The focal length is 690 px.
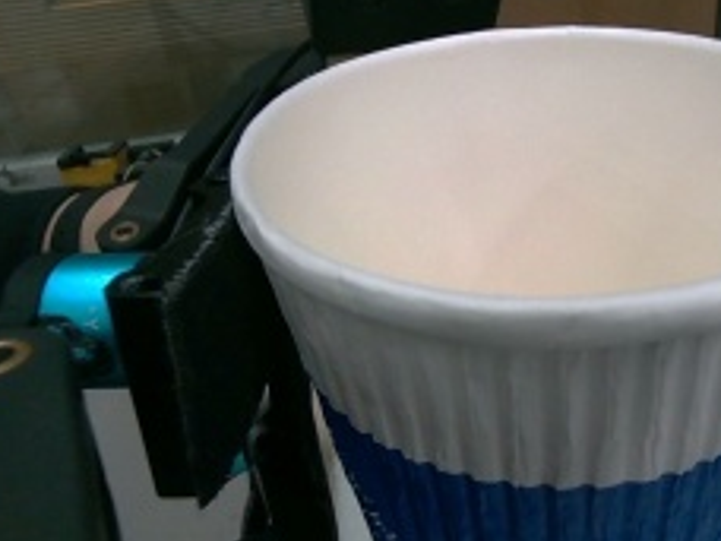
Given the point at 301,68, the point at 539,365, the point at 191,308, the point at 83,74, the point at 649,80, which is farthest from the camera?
the point at 83,74

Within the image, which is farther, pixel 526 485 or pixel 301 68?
pixel 301 68

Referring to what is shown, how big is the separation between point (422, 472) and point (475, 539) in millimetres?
10

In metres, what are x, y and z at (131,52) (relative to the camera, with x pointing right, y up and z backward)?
(-0.640, 0.624, -2.055)

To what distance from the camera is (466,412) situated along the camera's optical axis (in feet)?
0.209

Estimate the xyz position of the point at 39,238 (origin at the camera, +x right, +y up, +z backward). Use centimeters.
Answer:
(-12.5, 1.3, -29.7)

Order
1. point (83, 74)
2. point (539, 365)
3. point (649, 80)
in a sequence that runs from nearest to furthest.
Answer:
point (539, 365)
point (649, 80)
point (83, 74)

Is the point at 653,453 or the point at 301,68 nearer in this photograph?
the point at 653,453

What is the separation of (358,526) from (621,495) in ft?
0.873

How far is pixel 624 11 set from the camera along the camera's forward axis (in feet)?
5.737

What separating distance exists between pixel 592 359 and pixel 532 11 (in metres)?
1.909

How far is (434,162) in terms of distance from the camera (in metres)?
0.114

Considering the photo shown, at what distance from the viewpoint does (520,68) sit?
11.1 cm

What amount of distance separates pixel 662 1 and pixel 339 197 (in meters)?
1.965

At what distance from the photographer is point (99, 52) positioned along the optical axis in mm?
2059

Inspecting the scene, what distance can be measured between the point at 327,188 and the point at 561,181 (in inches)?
1.72

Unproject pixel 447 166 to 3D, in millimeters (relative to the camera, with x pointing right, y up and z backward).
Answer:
(15, 18, -115)

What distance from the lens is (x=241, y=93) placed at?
162 mm

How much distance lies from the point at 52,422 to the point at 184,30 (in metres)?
2.128

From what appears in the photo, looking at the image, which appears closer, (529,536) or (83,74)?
(529,536)

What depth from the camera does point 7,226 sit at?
309 millimetres

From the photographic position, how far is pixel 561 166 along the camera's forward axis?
11.6cm

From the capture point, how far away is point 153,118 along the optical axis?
215.7 cm
